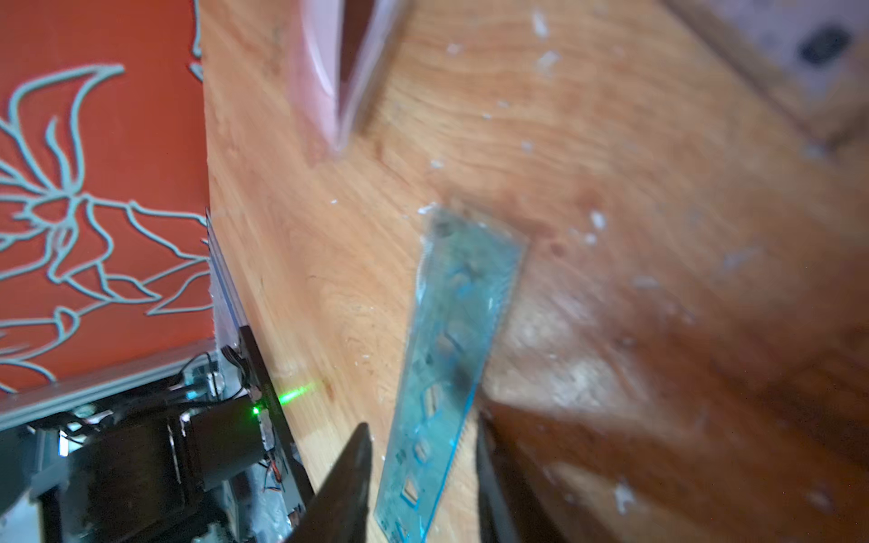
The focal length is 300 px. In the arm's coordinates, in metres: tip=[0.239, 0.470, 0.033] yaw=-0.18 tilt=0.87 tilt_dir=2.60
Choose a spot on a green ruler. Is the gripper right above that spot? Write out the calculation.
Green ruler: at (452, 356)
Where the gripper would land: (458, 417)
Gap right in the picture ≈ -0.004 m
Gap up in the picture ≈ 0.020 m
Picture right, in the arm's axes = (cos(yaw), sin(yaw)) = (cos(-0.18), sin(-0.18)) = (0.984, -0.179)
Picture up, in the arm's axes = (-sin(yaw), cos(yaw)) = (0.179, 0.984)
Move = gap right · picture right + gap up · picture up = -0.004 · (0.984, -0.179) + 0.020 · (0.179, 0.984) = (0.000, 0.020) m
Goal = tip + move = (0.239, 0.470) + (0.000, 0.020) = (0.239, 0.490) m
Distance to move = √(0.000² + 0.020²) = 0.02000 m
Lined up (within 0.02 m)? 0.02000 ≥ 0.02, so no
